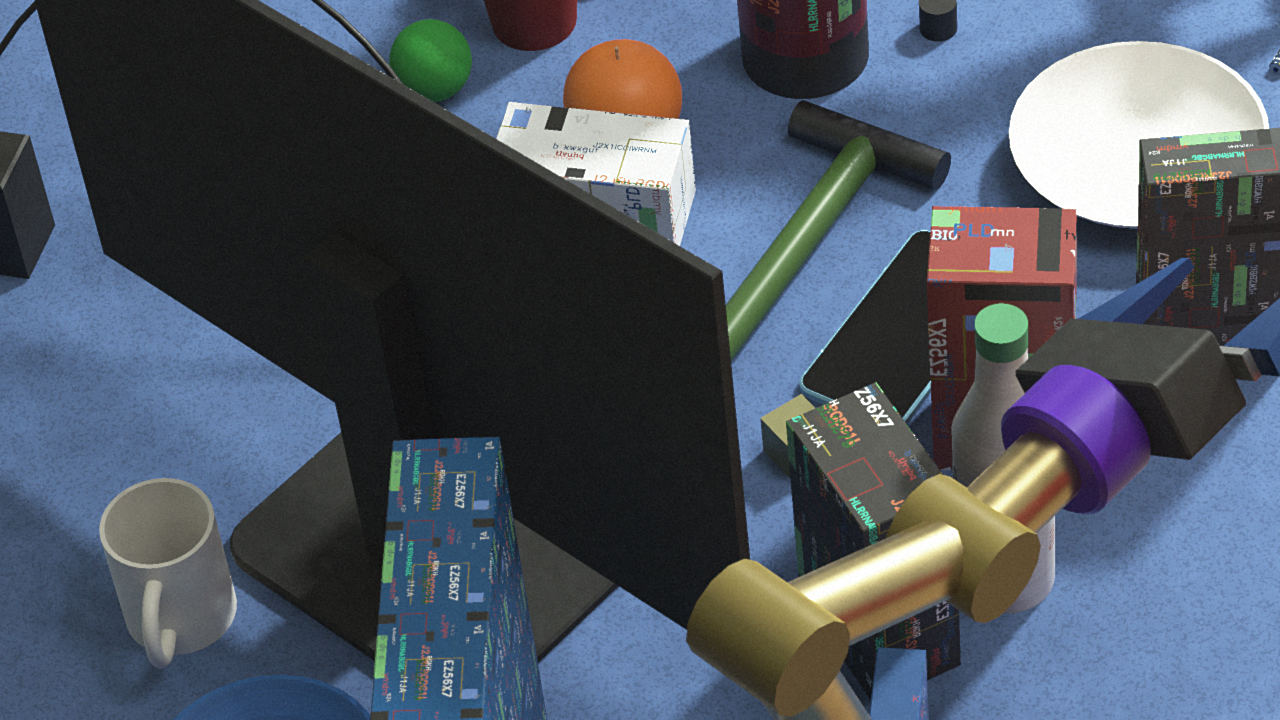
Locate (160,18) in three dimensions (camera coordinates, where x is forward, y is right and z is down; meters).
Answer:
(2.189, -0.272, -0.193)

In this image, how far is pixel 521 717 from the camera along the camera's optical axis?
2.127 metres

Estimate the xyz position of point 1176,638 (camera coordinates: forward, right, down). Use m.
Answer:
(2.315, 0.321, 0.167)

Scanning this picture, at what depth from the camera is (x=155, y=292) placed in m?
2.569

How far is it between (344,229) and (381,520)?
0.757 ft

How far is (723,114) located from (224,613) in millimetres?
523

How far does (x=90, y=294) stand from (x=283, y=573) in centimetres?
29.2

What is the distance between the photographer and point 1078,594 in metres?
2.342

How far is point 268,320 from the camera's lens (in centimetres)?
234.7

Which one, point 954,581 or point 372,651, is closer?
point 954,581

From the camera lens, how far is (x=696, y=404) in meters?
2.042

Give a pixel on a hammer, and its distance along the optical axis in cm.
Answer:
(826, 202), 254.1 cm

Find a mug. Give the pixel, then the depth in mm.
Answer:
[168, 567], 2305 mm

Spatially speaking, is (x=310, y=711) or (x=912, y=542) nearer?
(x=912, y=542)

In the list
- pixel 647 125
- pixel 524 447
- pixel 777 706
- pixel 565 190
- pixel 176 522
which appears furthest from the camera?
pixel 647 125

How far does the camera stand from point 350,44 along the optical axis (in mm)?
2711

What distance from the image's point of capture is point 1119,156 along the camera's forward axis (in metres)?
2.574

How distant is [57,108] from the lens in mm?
2693

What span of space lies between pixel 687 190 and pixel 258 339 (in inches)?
13.40
